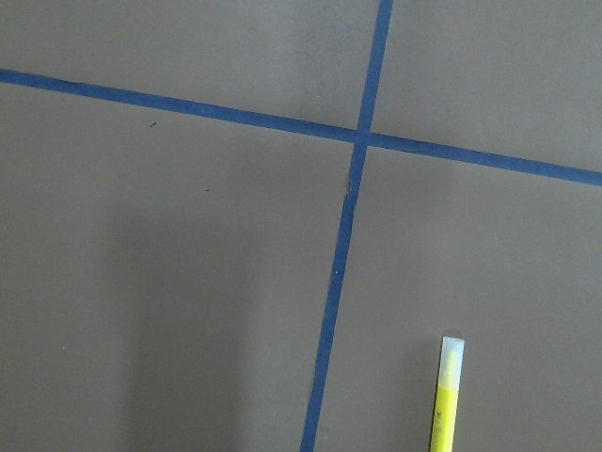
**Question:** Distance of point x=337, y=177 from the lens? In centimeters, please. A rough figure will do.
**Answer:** It's roughly 34 cm from the lens.

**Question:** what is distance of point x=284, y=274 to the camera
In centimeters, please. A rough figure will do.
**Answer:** Approximately 33 cm.

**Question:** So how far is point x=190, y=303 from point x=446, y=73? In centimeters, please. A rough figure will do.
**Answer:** Close to 26 cm.

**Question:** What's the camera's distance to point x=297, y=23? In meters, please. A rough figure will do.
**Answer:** Somewhere near 0.34 m.

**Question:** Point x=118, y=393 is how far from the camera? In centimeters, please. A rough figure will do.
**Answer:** Its depth is about 33 cm.

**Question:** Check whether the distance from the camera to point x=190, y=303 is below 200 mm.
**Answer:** no

